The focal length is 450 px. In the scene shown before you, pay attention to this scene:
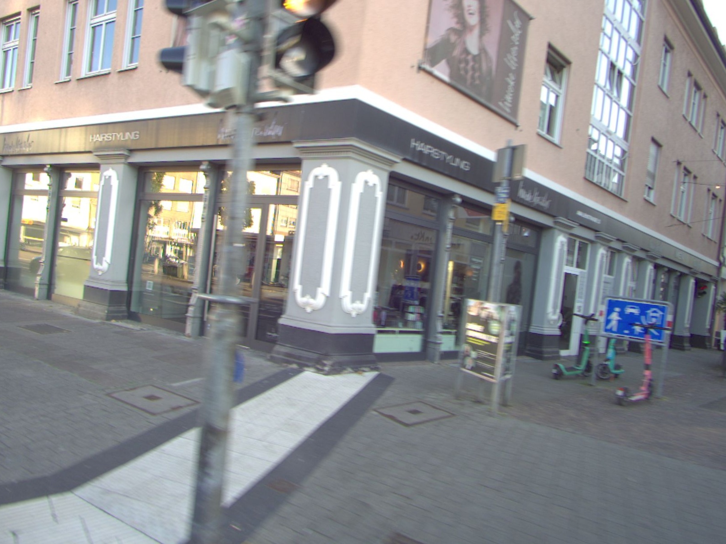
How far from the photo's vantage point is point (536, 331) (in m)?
10.8

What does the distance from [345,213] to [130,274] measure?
17.0ft

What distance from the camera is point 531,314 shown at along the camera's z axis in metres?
10.9

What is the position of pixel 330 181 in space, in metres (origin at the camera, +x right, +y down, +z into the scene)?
(-0.47, -1.24, 6.40)

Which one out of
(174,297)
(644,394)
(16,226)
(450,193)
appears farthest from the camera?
(16,226)

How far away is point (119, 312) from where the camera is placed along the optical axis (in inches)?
338

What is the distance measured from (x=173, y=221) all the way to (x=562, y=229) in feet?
29.7

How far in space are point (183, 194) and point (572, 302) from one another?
1119cm

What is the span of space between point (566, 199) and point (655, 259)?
7048mm

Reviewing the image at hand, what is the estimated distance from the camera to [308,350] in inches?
249

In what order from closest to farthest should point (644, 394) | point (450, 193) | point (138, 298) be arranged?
point (644, 394) → point (450, 193) → point (138, 298)

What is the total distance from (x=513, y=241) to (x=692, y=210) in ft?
43.3

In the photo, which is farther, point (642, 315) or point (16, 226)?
point (16, 226)

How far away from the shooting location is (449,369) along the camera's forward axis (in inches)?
301

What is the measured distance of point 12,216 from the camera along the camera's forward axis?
11.1m

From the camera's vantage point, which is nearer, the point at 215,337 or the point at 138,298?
the point at 215,337

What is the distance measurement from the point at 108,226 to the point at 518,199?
8228mm

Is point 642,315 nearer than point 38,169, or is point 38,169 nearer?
point 642,315

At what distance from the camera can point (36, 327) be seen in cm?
705

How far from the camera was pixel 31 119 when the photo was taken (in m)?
10.2

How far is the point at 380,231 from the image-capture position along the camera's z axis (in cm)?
686

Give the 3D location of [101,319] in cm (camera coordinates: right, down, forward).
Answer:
(-506, 88, 837)

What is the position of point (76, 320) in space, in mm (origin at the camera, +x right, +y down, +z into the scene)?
(-5370, 872, 8071)
